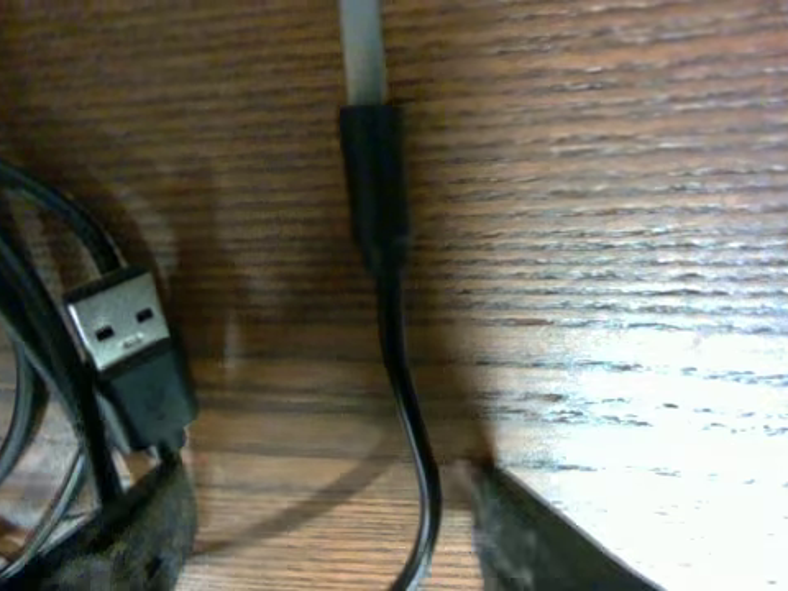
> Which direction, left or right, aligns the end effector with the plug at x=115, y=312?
Left
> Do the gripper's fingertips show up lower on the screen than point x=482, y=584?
No
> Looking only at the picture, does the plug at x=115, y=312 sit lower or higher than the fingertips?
Higher
